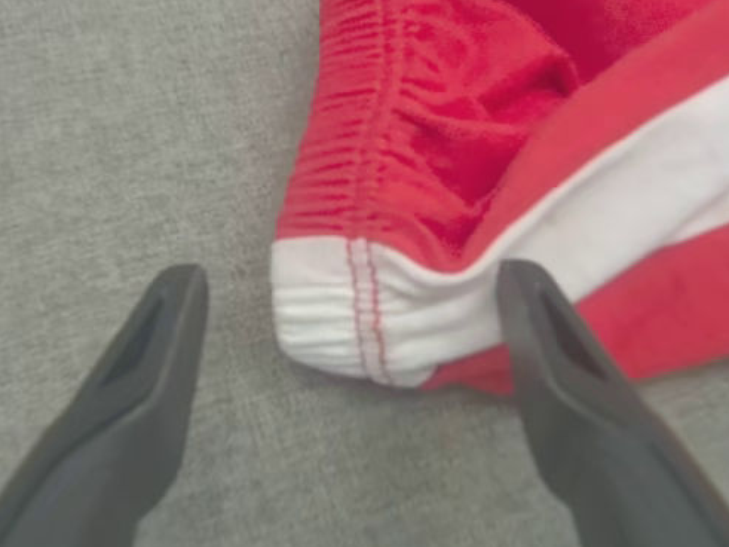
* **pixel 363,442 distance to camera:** 5 inches
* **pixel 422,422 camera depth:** 5 inches
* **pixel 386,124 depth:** 4 inches
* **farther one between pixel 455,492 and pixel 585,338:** Pixel 455,492
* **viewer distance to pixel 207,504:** 5 inches
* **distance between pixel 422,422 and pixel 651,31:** 3 inches
